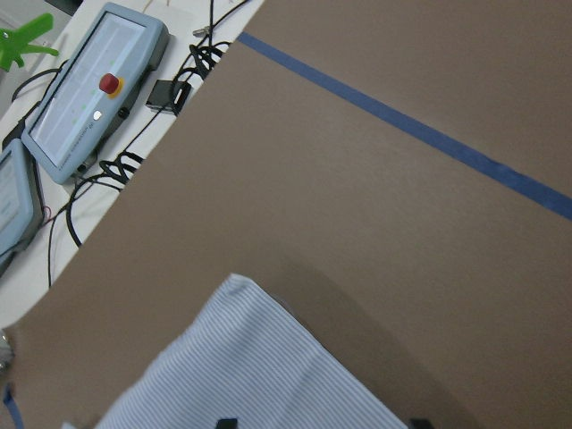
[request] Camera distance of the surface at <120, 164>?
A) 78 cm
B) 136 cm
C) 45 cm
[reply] C) 45 cm
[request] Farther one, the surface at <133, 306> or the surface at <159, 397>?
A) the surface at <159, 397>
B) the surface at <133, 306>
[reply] B) the surface at <133, 306>
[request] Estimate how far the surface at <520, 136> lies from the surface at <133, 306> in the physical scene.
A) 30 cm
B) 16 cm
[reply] A) 30 cm
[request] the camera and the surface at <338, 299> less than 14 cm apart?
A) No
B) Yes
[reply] A) No
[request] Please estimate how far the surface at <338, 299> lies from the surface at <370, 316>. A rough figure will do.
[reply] 2 cm.
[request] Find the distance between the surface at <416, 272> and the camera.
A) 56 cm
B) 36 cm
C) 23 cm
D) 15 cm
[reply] C) 23 cm
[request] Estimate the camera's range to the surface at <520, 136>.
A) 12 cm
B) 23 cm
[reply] B) 23 cm
